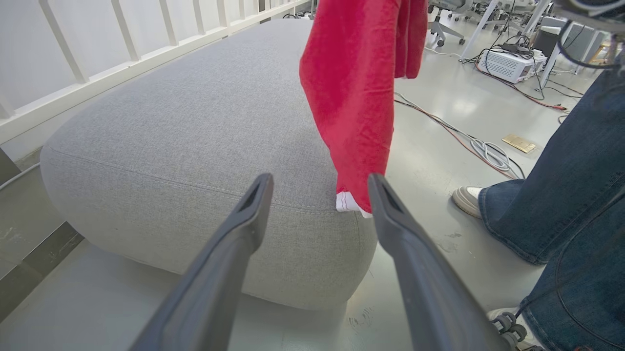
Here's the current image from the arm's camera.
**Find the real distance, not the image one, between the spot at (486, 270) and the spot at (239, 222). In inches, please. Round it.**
29 inches

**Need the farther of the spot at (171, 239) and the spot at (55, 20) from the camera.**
the spot at (55, 20)

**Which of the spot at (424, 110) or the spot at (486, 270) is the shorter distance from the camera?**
the spot at (486, 270)

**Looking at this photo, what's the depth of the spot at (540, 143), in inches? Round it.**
42 inches

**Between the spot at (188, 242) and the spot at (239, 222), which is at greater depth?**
the spot at (188, 242)

